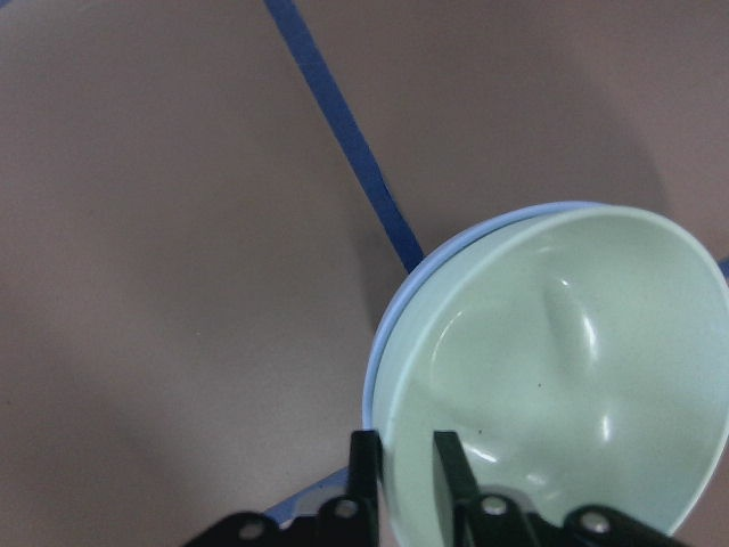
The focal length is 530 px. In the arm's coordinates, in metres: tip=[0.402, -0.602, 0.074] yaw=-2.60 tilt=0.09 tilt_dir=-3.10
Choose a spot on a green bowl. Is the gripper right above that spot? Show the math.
Green bowl: pixel (565, 342)
Going straight down, the gripper lands at: (405, 464)
Gap right in the picture ~ 0.073 m
Gap up in the picture ~ 0.019 m
Picture right, in the arm's axes = (cos(yaw), sin(yaw)) = (cos(-2.60), sin(-2.60)) = (-0.857, -0.516)
Picture up, in the arm's axes = (-sin(yaw), cos(yaw)) = (0.516, -0.857)
Move = gap right * picture right + gap up * picture up = 0.073 * (-0.857, -0.516) + 0.019 * (0.516, -0.857) = (-0.053, -0.054) m
Goal = tip + move = (0.402, -0.602) + (-0.053, -0.054) = (0.349, -0.656) m
Distance to move = sqrt((-0.053)**2 + (-0.054)**2) = 0.076 m
Lined up (within 0.02 m)? 0.076 >= 0.02, so no
